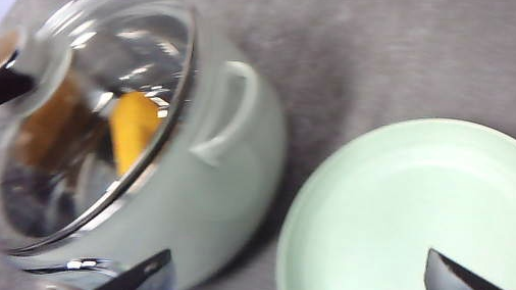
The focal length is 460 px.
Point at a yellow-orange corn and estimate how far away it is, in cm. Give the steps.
Location: (132, 128)
Opposite edges: (113, 151), (149, 99)
Size in pixels = √((149 − 113)² + (151 − 99)²) = 63 px
Physical size ≈ 5.9 cm
Depth = focal length × physical size / size in pixels = 460 × 5.9 / 63 = 43.1 cm
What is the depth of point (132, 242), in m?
0.304
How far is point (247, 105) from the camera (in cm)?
29.2
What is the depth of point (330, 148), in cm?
40.3
